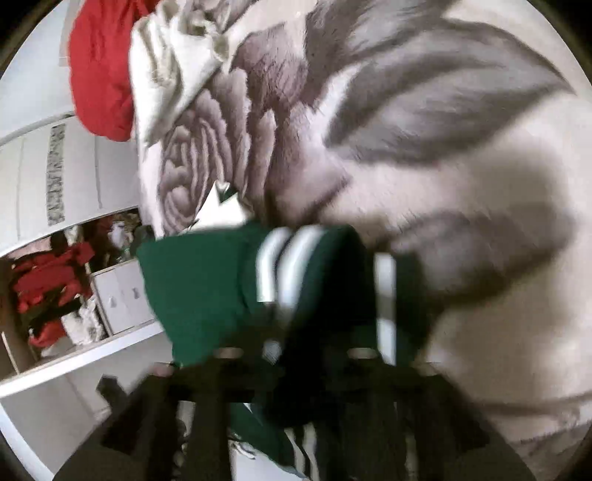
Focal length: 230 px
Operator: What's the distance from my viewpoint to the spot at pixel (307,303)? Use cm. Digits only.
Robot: 9.8
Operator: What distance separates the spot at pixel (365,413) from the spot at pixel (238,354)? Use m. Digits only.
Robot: 0.051
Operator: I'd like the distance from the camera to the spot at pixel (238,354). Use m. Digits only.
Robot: 0.079
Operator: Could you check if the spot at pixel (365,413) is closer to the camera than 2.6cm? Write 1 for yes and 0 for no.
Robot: 0
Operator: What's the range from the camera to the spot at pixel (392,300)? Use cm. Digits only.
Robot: 9.8
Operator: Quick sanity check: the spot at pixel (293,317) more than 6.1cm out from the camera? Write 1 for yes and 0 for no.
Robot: 1
